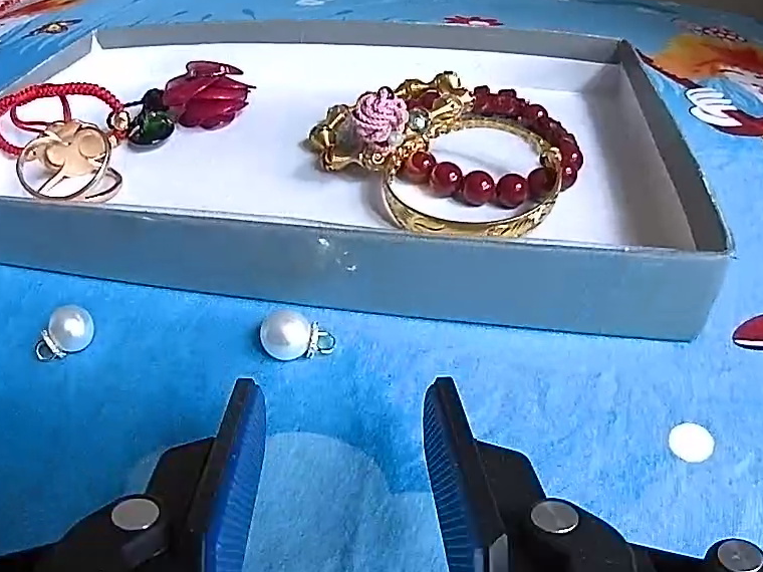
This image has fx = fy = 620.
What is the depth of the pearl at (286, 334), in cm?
17.0
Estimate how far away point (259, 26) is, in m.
0.305
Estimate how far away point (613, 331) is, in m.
0.161
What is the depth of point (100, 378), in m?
0.161
